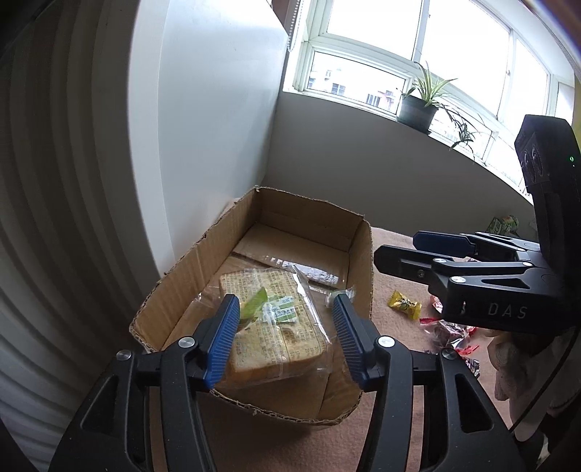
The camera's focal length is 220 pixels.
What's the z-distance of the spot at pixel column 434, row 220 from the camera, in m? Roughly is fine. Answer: 0.80 metres.
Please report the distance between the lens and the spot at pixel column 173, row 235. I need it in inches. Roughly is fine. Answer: 8 inches.
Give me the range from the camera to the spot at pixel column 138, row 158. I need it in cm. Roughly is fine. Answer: 12 centimetres.
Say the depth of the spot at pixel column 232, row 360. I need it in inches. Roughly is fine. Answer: 6 inches.
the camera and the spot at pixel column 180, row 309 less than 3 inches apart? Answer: No.
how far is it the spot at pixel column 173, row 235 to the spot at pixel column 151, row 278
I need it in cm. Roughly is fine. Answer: 5 centimetres.
